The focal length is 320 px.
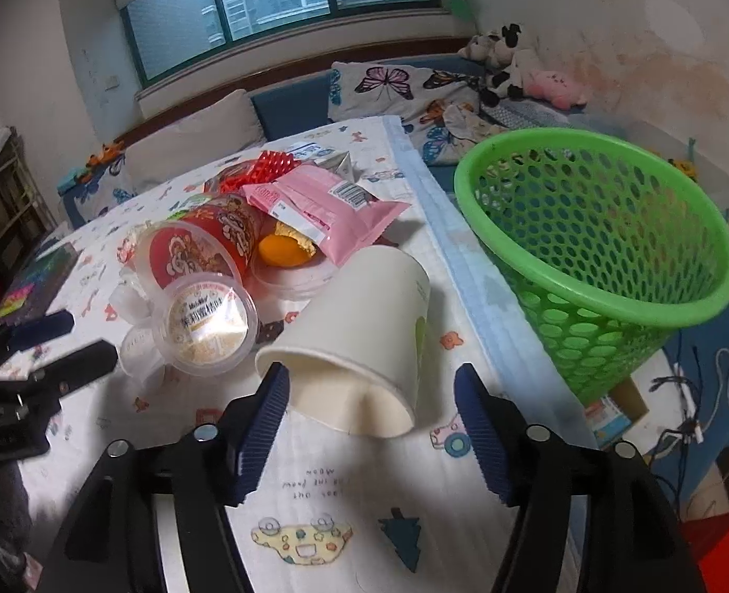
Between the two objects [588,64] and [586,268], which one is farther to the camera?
[588,64]

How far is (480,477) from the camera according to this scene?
0.127 metres

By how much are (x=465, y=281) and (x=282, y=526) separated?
0.610 ft

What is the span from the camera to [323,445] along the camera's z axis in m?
0.154

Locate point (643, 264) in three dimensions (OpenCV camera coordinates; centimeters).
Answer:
(33.1, -3.5, 27.3)

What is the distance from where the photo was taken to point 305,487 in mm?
139

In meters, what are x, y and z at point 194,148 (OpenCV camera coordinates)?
(-0.652, -0.556, 1.008)

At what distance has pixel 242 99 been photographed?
101.1cm

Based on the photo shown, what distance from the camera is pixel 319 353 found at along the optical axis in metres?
0.114

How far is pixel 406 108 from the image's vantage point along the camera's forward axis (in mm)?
1024

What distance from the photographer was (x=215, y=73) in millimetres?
1436

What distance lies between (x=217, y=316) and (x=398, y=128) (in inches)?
16.97

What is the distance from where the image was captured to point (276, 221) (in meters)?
0.276

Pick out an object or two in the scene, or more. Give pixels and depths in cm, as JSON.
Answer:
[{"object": "white paper cup", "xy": [369, 316], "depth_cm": 13.3}, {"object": "green basket", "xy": [604, 242], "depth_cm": 32.5}]

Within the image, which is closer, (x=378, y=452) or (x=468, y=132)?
(x=378, y=452)

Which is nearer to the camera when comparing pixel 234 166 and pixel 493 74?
pixel 234 166

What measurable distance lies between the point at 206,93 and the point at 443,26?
1.449 meters

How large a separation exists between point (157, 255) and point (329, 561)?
9.12 inches
